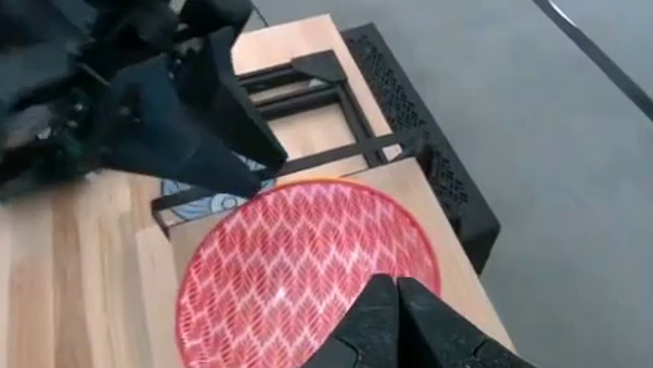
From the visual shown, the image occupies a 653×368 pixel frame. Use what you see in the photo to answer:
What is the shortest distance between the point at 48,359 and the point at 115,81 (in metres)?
0.371

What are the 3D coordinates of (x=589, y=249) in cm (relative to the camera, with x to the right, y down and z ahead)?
(82.4, 20.5, 143.9)

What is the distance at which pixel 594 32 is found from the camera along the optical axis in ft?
6.730

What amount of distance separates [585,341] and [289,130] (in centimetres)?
113.1

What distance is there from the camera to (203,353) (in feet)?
0.671

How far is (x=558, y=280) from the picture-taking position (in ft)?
4.543

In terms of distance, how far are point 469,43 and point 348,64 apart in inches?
60.56

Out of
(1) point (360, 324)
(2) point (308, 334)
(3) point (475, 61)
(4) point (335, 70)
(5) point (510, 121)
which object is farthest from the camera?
(3) point (475, 61)

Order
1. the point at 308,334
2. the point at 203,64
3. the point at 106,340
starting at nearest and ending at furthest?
the point at 308,334 → the point at 203,64 → the point at 106,340

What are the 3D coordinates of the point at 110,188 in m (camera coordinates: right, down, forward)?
(-0.252, 0.006, 0.576)

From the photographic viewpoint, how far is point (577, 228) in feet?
4.881

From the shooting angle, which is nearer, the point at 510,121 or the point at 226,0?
the point at 226,0

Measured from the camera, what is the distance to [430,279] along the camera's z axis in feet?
0.693

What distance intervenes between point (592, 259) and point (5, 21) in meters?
1.566

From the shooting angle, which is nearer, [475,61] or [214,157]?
[214,157]

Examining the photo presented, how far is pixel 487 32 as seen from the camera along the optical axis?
2.082m

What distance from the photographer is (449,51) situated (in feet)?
6.639

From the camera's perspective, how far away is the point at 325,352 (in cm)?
6.8

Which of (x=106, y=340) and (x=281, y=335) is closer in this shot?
(x=281, y=335)

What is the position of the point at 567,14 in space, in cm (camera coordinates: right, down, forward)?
(108.0, -75.8, 212.7)

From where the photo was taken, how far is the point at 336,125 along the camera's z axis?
61.9 centimetres

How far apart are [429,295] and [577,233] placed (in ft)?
5.248

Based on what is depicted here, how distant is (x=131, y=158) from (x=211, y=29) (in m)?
0.096
